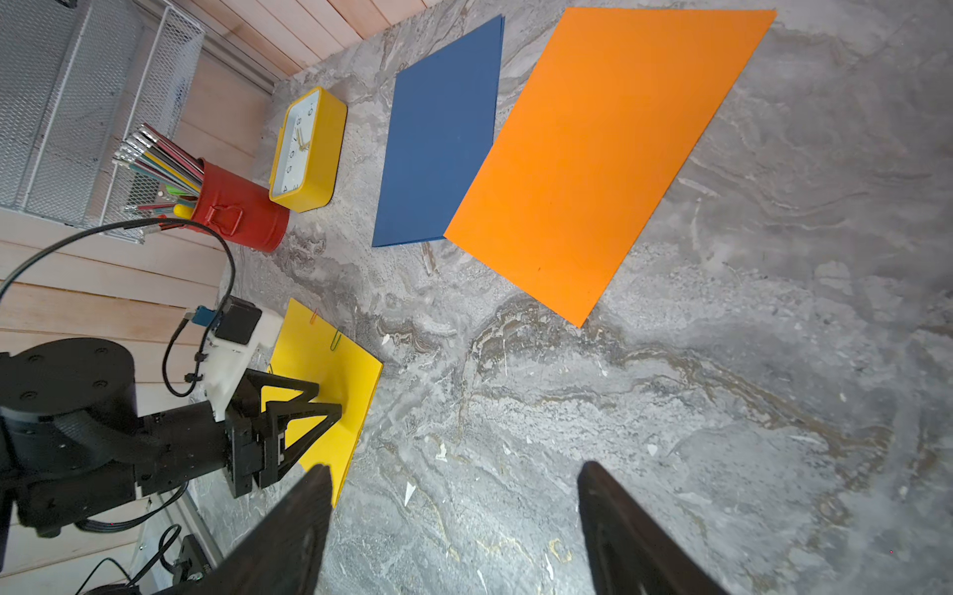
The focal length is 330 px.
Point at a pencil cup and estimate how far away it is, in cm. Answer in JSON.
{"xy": [236, 209], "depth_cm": 46.1}
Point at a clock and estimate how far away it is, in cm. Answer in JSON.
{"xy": [312, 131], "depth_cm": 43.7}
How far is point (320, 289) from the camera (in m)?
0.433
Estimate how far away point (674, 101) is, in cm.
22.6
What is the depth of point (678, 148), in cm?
21.9
